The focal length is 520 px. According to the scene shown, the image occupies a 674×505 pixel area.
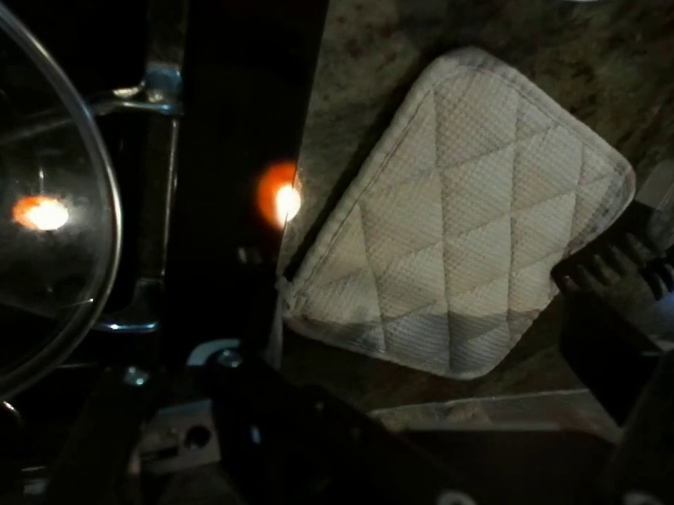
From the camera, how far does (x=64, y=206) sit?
7.81 inches

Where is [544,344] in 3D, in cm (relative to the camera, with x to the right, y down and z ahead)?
(17.3, 7.7, 44.3)

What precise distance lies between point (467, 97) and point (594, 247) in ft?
0.493

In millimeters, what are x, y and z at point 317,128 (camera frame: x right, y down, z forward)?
(-10, -65, 275)

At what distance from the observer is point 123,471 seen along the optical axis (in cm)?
8.2

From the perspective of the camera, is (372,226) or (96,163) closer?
(96,163)

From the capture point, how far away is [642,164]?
0.366 m

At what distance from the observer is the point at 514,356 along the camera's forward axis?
0.437m

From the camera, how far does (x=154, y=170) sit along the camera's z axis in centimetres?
22.7

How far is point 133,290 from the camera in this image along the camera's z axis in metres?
0.250

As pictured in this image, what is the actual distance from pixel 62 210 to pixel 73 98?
5.5cm

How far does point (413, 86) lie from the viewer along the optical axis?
276 millimetres

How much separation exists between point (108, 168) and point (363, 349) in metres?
0.226

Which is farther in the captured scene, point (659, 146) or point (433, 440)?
point (659, 146)

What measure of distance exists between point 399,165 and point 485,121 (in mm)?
54

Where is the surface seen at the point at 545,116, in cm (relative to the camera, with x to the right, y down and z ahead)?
(12.1, -7.9, 30.9)

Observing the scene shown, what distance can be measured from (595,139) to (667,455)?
292 millimetres

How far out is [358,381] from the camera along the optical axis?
38.8 centimetres

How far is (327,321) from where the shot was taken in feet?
1.086

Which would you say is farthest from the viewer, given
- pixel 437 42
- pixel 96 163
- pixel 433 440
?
pixel 437 42

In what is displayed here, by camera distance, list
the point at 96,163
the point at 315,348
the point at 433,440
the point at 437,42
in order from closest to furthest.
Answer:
the point at 433,440 → the point at 96,163 → the point at 437,42 → the point at 315,348

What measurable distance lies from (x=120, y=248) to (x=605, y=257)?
305 mm
